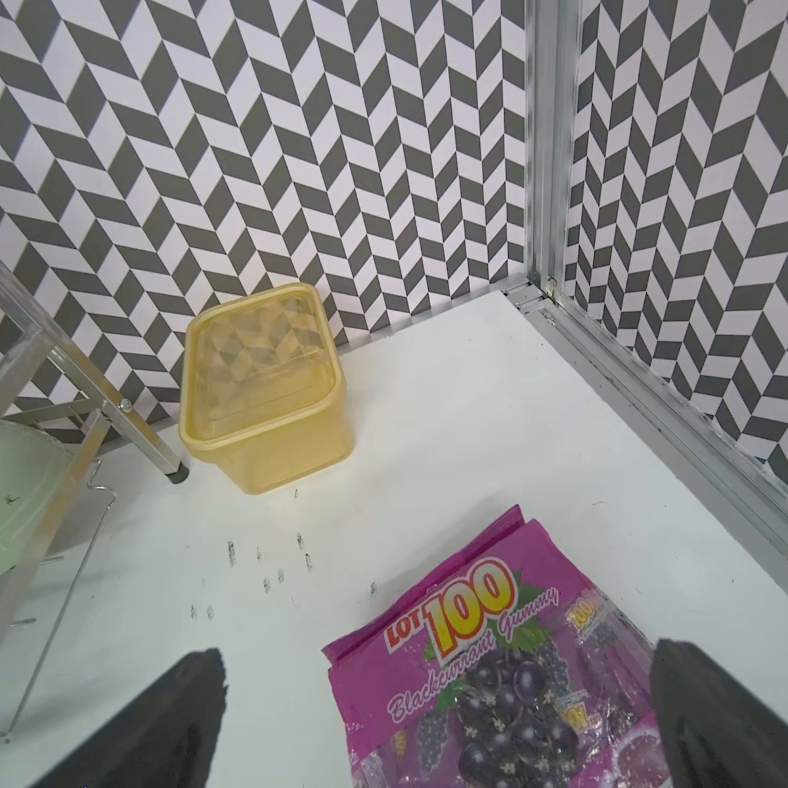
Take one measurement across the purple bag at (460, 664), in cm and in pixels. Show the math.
Physical size ≈ 14.4 cm
Opposite edges: (331, 682), (644, 639)
Size in pixels = √((644 - 331)² + (682 - 639)²) = 316 px
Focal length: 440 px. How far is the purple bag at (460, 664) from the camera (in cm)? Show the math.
Depth = focal length · physical size / size in pixels = 440 · 14.4 / 316 = 20.1 cm
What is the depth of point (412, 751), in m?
0.18
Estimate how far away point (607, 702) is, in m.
0.18
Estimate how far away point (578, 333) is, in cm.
43.3
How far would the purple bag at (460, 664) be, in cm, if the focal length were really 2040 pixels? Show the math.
Depth = focal length · physical size / size in pixels = 2040 · 14.4 / 316 = 93.0 cm
